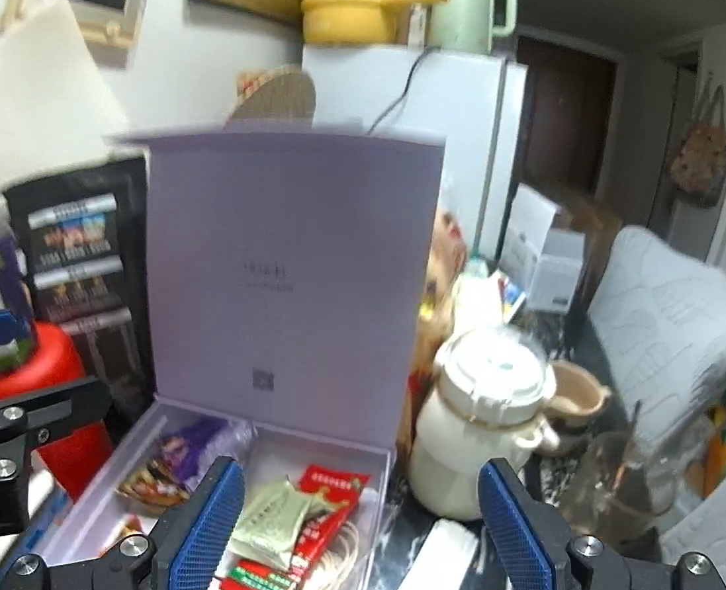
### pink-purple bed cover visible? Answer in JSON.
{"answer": false}

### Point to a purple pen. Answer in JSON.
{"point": null}

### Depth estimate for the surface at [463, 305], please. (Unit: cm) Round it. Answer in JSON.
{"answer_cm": 55}

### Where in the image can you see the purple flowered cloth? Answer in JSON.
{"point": null}

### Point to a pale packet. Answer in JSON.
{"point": [271, 524]}

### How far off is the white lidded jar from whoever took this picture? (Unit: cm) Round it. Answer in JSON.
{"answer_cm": 26}

